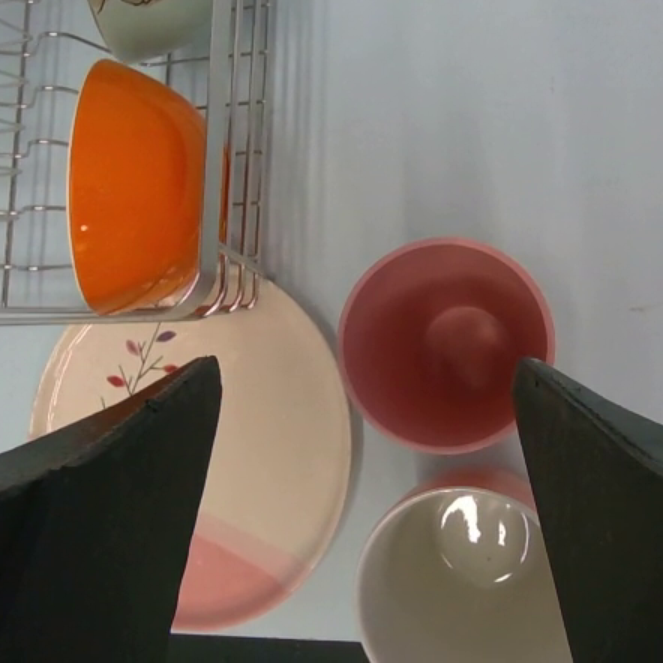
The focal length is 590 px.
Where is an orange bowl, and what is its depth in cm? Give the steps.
Pixel: (138, 144)
Edges: (127, 310), (142, 73)
Size in pixels = √((142 - 127)² + (310 - 73)²) = 237 px
Physical size ≈ 10.0 cm
Distance from the camera = focal length × physical size / size in pixels = 590 × 10.0 / 237 = 24.9 cm
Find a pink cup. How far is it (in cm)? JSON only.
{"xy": [441, 318], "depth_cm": 31.2}
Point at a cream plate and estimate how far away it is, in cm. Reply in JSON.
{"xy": [278, 482], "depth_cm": 32.6}
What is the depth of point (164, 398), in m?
0.112
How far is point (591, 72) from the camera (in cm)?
30.7
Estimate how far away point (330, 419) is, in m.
0.321
